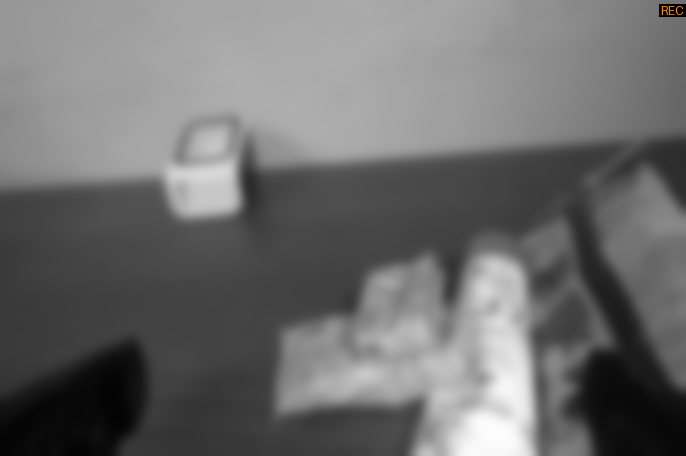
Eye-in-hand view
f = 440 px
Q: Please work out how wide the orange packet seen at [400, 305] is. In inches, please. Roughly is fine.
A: 2 inches
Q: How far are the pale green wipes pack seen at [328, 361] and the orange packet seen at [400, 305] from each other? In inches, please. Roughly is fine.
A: 2 inches
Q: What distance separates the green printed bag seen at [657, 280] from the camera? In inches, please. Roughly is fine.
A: 9 inches
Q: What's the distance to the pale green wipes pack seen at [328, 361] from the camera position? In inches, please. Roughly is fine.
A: 11 inches
